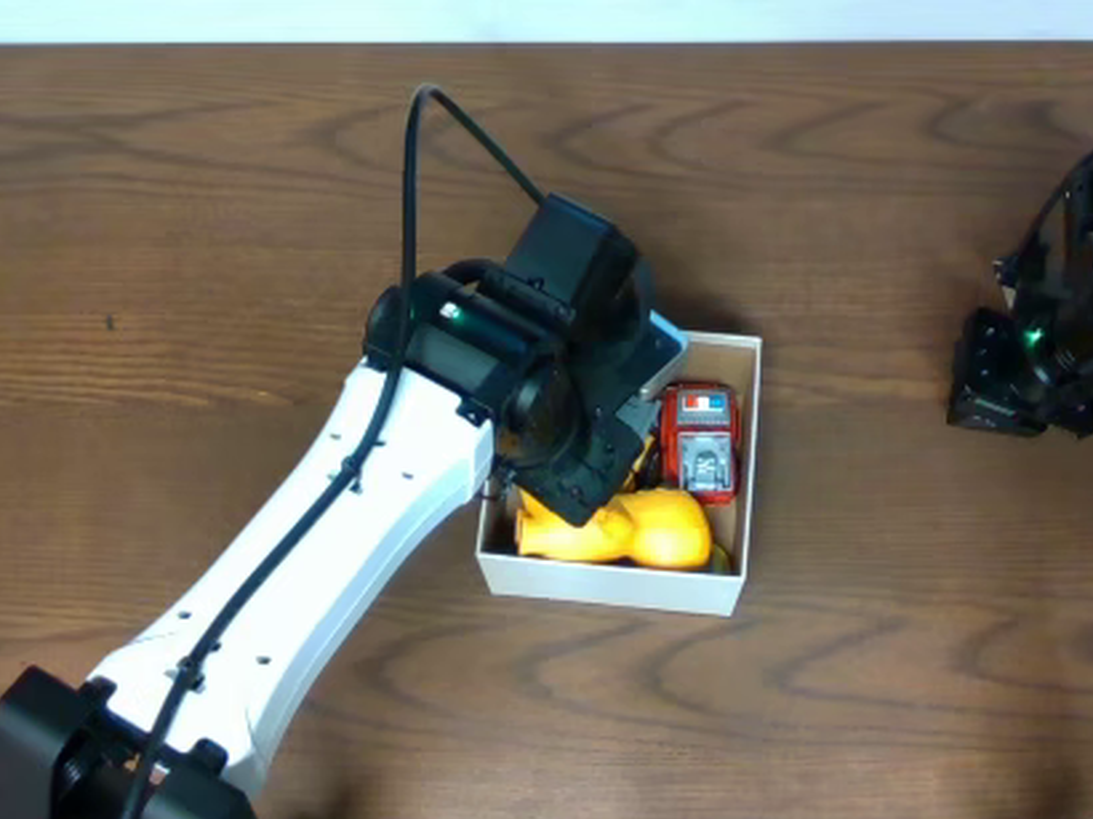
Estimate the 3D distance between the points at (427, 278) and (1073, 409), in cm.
49.3
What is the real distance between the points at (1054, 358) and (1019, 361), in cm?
3.1
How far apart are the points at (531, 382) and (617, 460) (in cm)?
16.6
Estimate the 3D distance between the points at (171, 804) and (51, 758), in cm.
4.5
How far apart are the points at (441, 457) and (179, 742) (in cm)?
14.7
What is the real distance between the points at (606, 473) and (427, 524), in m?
0.187
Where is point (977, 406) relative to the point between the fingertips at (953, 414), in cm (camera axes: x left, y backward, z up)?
1.2, 9.4, 0.0
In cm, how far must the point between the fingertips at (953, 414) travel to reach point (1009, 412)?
9.9
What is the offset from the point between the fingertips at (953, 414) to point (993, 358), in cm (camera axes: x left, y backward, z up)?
0.2, 9.8, 3.2
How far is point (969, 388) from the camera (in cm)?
80.3
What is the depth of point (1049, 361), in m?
0.770
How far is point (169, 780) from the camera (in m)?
0.406
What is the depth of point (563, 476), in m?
0.681
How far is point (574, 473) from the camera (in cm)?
68.7
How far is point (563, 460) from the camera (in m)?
0.660
